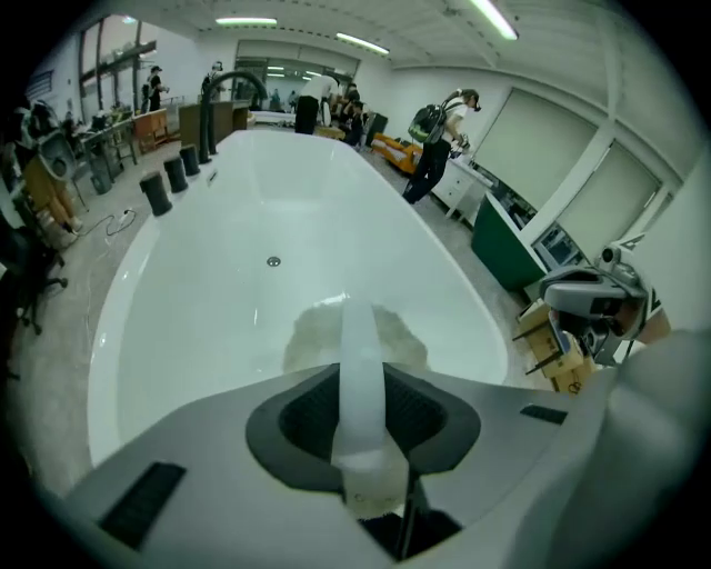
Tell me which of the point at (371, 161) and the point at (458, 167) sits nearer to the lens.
the point at (458, 167)
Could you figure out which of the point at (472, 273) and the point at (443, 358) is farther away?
the point at (472, 273)
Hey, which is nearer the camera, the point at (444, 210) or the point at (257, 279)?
the point at (257, 279)
